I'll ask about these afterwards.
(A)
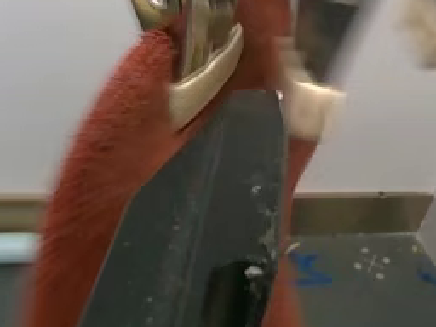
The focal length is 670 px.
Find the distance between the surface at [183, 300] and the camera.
6.4 cm.
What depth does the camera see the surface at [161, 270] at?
6.7 cm.
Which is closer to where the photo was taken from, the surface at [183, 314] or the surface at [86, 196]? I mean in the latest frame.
The surface at [183, 314].
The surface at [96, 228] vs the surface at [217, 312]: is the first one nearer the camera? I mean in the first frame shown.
No.
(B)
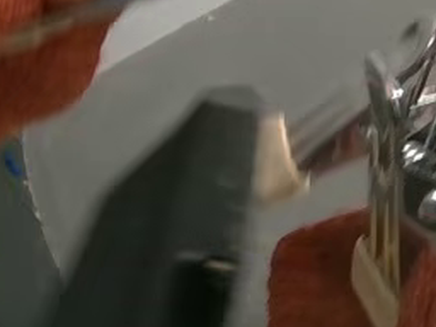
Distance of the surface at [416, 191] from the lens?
12.5 cm.
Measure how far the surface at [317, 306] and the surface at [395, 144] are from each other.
3.8 cm.
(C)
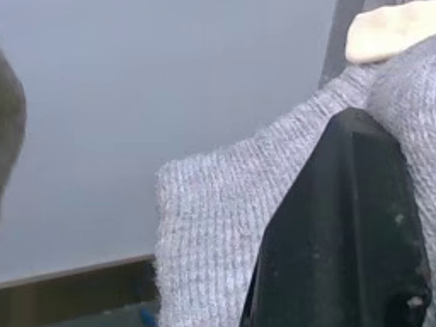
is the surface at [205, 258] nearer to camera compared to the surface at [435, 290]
No.
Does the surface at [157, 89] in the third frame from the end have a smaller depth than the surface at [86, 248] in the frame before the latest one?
No.
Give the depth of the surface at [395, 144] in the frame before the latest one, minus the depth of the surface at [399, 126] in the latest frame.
5.1 cm.
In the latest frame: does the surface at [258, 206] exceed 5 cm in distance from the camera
Yes.
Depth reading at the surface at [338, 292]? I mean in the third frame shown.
6.2 cm.
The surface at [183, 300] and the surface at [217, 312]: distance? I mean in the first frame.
0.5 cm.
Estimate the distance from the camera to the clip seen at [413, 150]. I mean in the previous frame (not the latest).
12.8 cm.
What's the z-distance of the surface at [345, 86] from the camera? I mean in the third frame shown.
11.1 cm.
